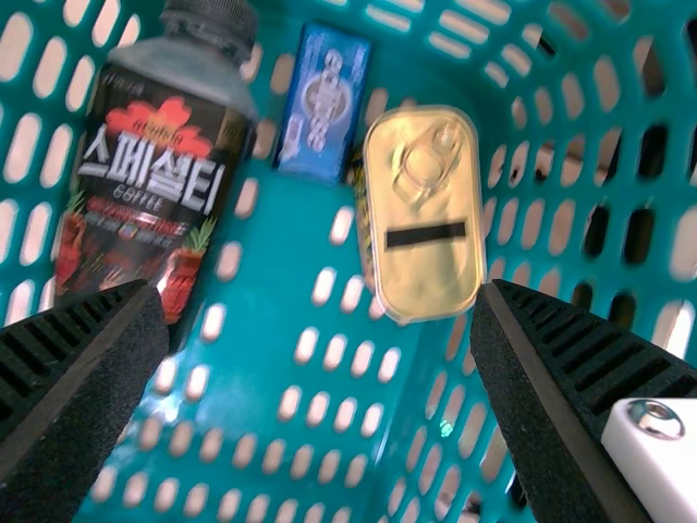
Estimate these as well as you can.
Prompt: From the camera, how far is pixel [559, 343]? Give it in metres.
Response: 0.088 metres

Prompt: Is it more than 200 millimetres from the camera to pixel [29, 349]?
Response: no

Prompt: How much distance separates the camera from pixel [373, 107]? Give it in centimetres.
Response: 24.0 centimetres

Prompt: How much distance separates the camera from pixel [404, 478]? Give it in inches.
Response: 9.6 inches

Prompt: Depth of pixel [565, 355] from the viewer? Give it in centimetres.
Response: 8.4 centimetres

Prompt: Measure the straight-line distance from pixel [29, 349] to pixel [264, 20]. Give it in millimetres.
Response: 202 millimetres

